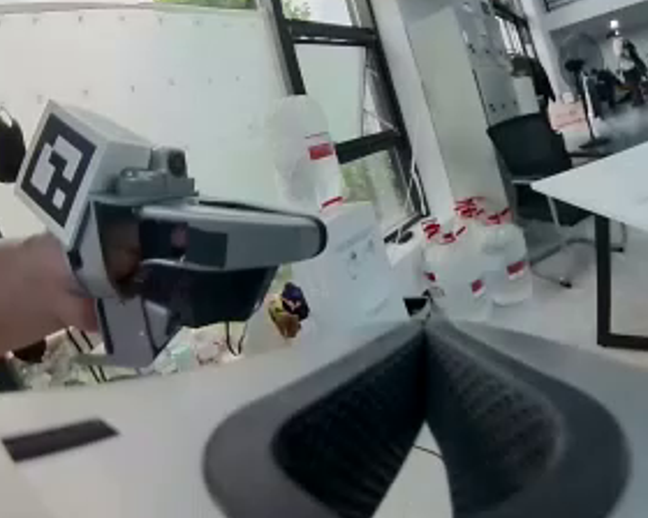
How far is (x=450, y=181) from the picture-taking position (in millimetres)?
2434

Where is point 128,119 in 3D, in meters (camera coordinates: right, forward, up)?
(-0.889, 1.439, 0.549)

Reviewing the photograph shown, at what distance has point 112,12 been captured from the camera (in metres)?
1.302

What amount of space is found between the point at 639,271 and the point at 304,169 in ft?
5.897

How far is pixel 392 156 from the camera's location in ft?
8.721

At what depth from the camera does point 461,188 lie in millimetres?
2387

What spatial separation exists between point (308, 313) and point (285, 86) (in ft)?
4.086

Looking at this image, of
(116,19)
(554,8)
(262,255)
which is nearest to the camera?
(262,255)

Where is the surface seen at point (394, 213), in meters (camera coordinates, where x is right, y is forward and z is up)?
(0.551, 2.740, 0.345)

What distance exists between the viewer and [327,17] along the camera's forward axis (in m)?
2.098

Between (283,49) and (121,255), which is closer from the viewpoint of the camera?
(121,255)

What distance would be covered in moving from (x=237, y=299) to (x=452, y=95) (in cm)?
235.5

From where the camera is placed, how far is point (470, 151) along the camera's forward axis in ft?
7.209

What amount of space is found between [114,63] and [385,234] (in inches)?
77.85

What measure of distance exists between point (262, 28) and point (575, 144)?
4078 millimetres

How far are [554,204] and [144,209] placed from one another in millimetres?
1790

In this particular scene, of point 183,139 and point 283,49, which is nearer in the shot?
point 183,139

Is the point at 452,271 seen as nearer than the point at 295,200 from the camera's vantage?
No

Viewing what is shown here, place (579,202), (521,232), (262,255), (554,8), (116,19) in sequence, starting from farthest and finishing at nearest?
(554,8), (521,232), (116,19), (579,202), (262,255)

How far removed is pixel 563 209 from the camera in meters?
1.468

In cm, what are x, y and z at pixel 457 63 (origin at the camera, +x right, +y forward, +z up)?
(86.0, 195.9, 129.6)

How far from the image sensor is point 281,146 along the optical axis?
1.338m

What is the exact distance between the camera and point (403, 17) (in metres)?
2.103
